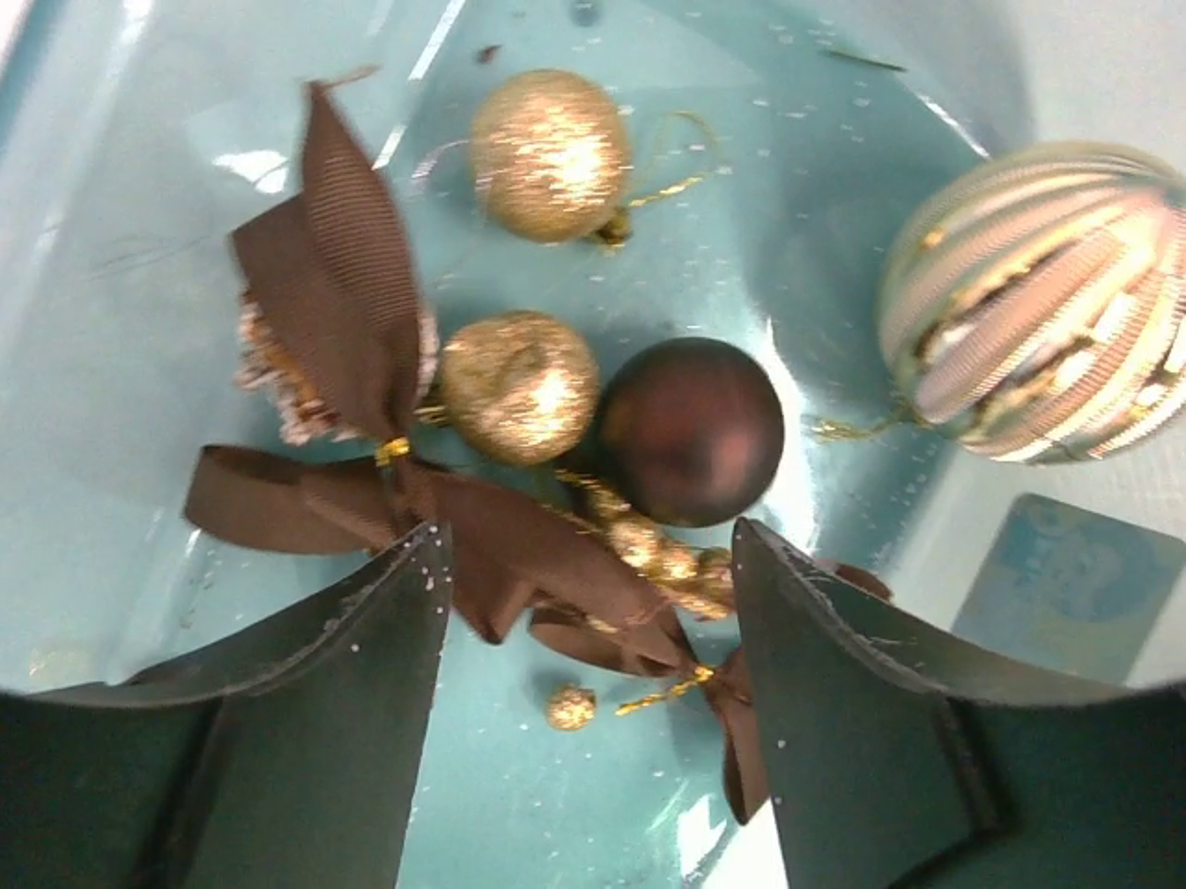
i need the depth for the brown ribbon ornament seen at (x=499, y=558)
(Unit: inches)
Estimated at 6.6in.
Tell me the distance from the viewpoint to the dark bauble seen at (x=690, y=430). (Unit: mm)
About 164mm from the camera.
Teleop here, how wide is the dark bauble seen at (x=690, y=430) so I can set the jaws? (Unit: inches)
Around 1.8in across.
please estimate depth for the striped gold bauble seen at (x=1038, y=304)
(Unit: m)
Around 0.150m.
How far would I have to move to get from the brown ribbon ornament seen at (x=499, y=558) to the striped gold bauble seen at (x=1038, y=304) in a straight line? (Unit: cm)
approx 12.9cm
